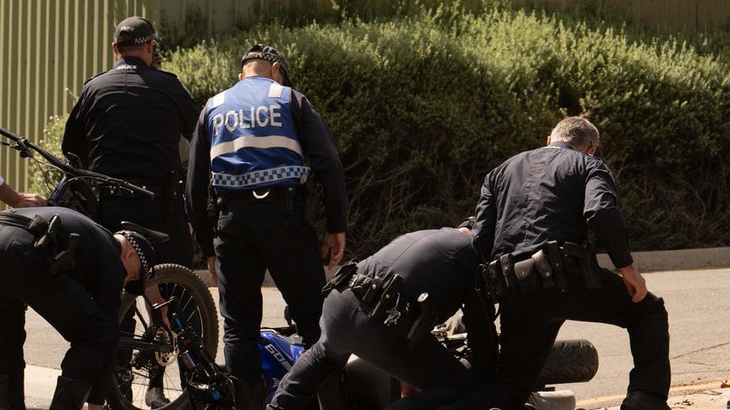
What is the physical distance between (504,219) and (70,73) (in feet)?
58.6

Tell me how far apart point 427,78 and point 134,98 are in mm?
12138

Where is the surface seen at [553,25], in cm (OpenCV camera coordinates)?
(182, -174, 3129)

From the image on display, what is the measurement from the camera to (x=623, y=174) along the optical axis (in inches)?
1208

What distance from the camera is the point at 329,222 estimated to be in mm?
15316

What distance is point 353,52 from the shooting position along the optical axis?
2819 centimetres

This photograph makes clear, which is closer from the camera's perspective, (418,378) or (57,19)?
(418,378)

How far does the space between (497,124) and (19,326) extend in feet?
50.1

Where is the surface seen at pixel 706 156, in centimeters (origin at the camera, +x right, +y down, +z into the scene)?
(329, -47, 3107)

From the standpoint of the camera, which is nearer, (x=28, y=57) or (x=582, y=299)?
(x=582, y=299)

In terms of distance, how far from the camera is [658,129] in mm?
30265

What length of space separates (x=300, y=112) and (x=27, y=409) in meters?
2.93

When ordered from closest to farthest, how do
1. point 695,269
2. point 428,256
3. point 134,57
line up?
point 428,256 < point 134,57 < point 695,269

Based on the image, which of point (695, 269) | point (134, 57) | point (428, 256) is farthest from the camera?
point (695, 269)

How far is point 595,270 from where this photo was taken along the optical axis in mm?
13365

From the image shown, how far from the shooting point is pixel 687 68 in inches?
1219

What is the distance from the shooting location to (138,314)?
16008 millimetres

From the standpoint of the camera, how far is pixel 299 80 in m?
27.7

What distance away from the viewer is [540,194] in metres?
13.6

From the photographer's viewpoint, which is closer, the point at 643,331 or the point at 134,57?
the point at 643,331

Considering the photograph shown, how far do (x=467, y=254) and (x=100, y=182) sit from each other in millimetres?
3327

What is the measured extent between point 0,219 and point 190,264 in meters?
3.86

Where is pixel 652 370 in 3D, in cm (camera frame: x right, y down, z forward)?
(122, 70, 1373)
